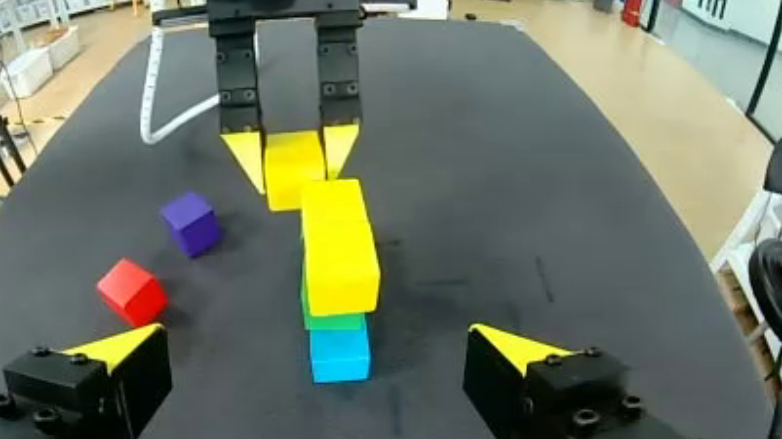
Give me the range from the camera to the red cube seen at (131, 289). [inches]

9.0 in.

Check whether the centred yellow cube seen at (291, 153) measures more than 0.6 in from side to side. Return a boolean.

True

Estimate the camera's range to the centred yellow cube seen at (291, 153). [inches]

8.6 in.

